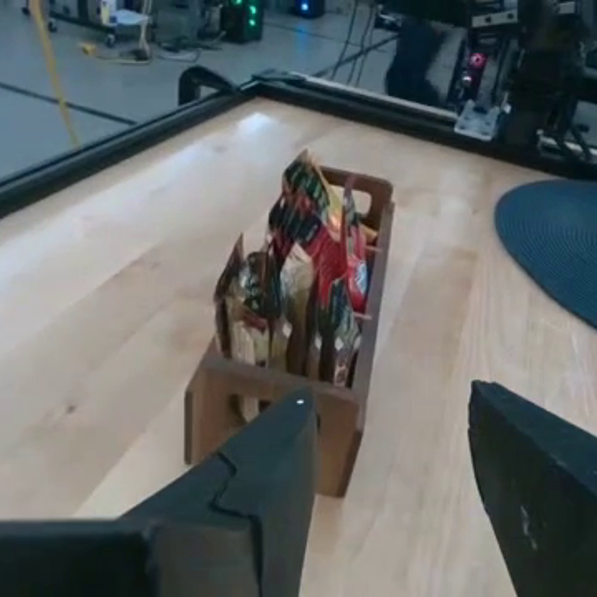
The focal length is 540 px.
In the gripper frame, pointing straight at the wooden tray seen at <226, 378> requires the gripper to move down.
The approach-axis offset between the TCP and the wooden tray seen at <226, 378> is 4.0 inches.
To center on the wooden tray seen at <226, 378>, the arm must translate left.
